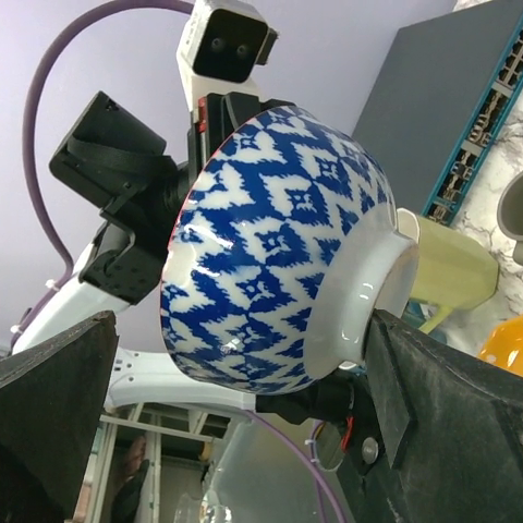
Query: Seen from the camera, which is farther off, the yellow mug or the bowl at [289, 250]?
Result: yellow mug
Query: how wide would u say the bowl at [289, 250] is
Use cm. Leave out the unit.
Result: 6.5
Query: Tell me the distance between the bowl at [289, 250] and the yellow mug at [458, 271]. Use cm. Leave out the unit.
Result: 32.7
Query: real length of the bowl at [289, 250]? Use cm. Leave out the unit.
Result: 9.5
